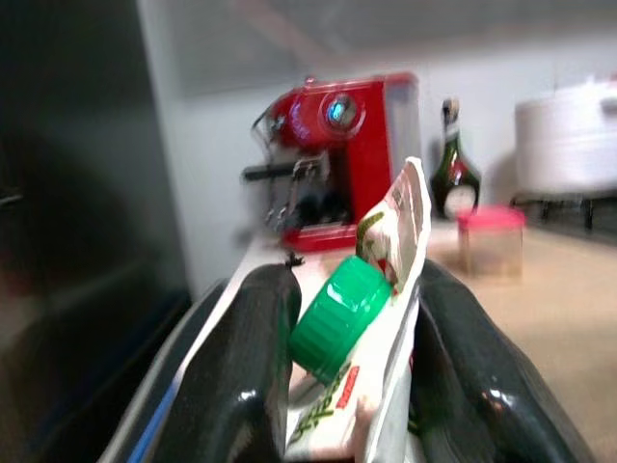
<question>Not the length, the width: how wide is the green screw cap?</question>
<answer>1.2 centimetres.</answer>
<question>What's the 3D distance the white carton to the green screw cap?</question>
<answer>1.6 centimetres.</answer>
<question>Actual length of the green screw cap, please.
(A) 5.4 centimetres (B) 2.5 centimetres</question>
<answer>B</answer>
